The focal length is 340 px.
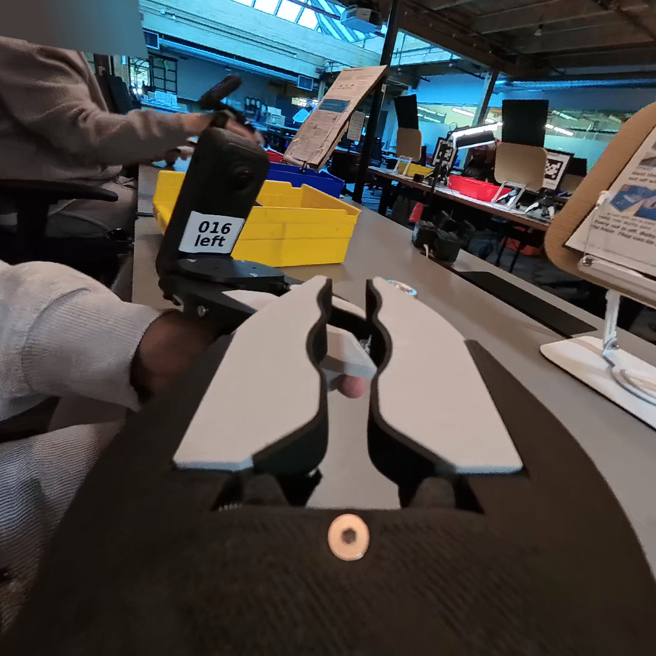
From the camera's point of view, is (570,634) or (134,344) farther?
(134,344)

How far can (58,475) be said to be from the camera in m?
0.30

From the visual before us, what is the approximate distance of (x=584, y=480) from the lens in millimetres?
62

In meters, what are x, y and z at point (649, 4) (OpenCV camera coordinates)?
(2.733, -2.754, 2.495)

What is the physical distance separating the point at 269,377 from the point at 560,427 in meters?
0.07

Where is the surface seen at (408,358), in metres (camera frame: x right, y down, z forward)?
(0.022, 0.007, 0.089)

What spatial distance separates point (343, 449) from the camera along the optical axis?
276 mm

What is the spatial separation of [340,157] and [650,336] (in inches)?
145.21

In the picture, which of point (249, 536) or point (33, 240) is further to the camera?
point (33, 240)

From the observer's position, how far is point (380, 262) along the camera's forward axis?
0.68 meters

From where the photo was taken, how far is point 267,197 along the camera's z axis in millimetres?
686

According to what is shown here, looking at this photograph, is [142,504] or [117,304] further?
[117,304]

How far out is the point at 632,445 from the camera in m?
0.33

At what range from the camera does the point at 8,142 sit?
30.75 inches

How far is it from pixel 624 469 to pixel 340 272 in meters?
0.44

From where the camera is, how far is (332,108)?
127.2 cm
